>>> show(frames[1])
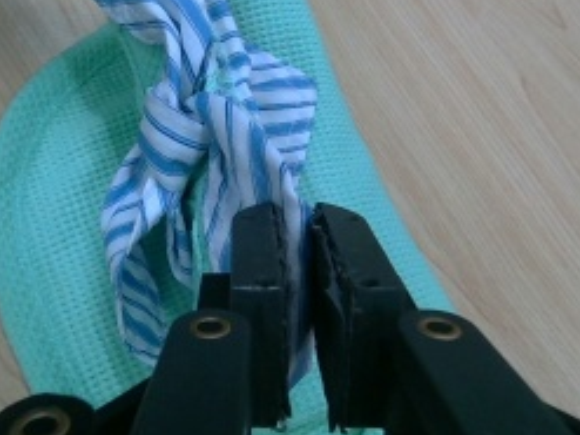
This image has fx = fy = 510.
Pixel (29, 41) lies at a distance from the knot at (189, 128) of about 12.0 cm.
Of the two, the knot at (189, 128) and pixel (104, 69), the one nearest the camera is the knot at (189, 128).
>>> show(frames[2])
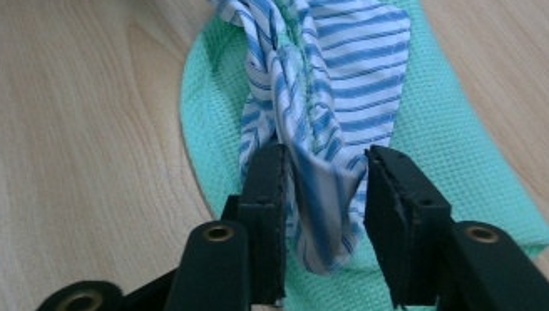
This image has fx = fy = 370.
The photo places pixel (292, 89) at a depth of 10.9 cm.
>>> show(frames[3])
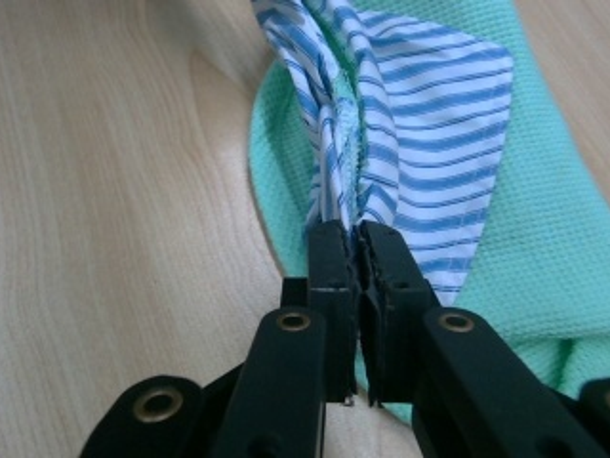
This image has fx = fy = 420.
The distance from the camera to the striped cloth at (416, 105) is 15.6 cm.
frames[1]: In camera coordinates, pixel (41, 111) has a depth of 16.3 cm.
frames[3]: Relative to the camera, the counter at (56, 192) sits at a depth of 14.0 cm.
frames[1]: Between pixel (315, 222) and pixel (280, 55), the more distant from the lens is pixel (280, 55).
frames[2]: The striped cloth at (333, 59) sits 15.7 cm from the camera.
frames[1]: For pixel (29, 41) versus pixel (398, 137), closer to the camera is pixel (29, 41).
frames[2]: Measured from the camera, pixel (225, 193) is 14.2 cm away.
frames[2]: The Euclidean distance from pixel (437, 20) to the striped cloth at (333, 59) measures 8.9 cm.
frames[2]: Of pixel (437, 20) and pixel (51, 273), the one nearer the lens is pixel (51, 273).
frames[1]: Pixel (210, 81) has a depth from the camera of 10.8 cm.
